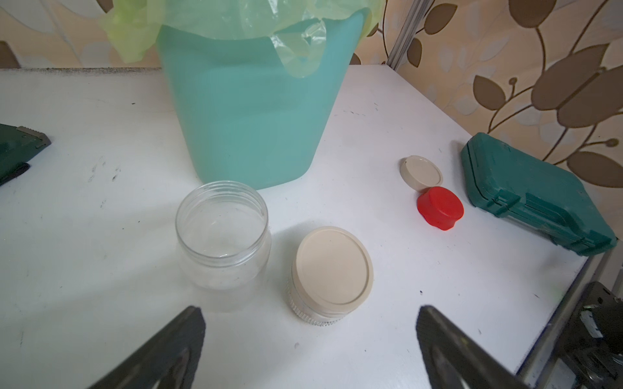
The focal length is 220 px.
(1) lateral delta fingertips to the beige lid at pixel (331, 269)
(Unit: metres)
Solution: 0.020 m right.
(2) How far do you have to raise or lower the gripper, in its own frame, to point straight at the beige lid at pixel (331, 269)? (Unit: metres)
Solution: Move 0.068 m down.
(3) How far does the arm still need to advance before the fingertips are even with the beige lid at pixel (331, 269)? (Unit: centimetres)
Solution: I'd say 9.4 cm.
